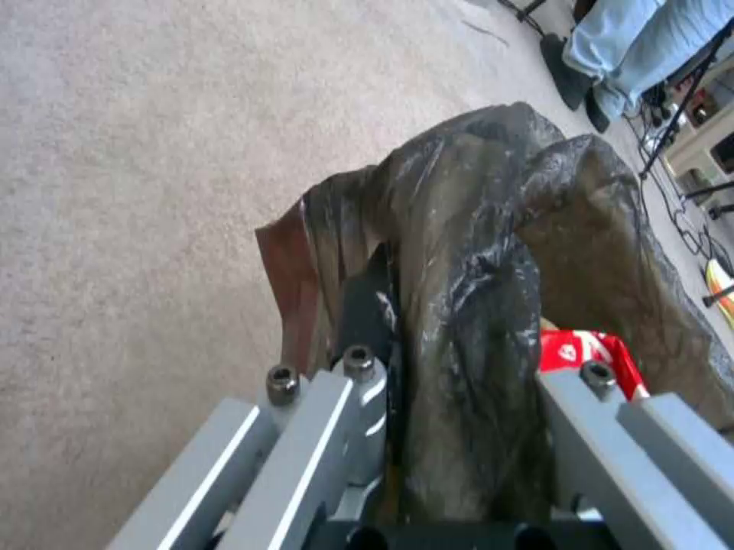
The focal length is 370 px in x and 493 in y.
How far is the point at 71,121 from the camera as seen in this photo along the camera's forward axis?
32.8cm

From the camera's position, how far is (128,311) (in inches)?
11.59

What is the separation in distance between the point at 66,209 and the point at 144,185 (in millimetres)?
61

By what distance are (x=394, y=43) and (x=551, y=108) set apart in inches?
25.55

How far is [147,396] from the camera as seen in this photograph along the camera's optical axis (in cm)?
28.0

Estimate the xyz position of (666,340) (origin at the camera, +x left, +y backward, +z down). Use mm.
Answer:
(-163, -204, 27)

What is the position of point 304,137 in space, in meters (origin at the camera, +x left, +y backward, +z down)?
(0.081, -0.479, -0.132)

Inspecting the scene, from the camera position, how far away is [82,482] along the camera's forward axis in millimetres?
243

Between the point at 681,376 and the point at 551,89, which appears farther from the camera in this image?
the point at 551,89

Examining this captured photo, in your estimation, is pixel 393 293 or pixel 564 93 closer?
pixel 393 293

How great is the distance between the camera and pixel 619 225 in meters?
0.186

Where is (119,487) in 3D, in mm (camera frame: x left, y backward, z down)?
(169, -251, 108)

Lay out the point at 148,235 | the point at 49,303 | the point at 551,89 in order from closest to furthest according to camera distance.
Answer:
the point at 49,303
the point at 148,235
the point at 551,89

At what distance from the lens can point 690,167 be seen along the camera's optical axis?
5.781ft

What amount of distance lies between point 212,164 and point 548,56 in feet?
4.137

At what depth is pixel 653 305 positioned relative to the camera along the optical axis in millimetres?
203

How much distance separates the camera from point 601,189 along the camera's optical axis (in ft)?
0.573

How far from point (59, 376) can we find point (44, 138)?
0.524 ft

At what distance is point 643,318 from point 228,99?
0.425m

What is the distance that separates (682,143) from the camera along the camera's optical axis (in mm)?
1742

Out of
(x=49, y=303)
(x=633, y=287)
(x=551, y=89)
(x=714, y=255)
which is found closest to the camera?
(x=633, y=287)

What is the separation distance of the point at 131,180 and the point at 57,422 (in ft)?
0.540

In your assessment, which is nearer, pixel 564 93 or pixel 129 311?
pixel 129 311
